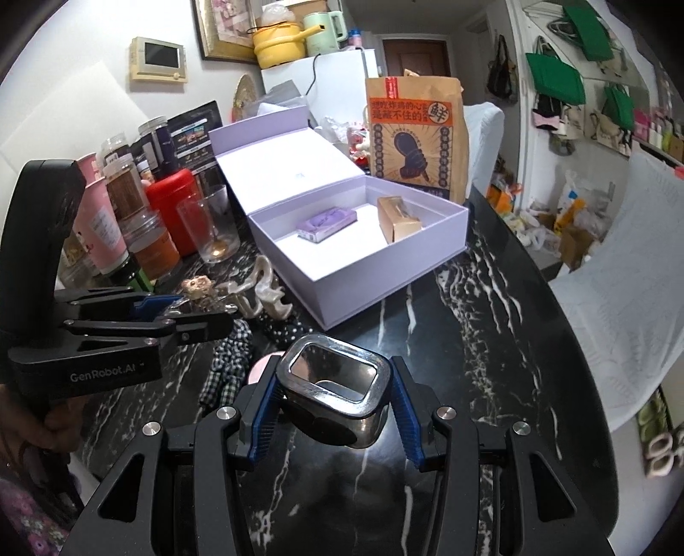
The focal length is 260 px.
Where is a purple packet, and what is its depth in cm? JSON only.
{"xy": [328, 223], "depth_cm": 39.2}
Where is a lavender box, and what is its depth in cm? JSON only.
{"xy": [283, 172], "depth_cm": 42.5}
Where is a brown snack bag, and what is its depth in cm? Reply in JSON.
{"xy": [419, 132], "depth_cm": 33.8}
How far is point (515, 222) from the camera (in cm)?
159.4
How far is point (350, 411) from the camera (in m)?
0.084
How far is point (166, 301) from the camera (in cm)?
16.0
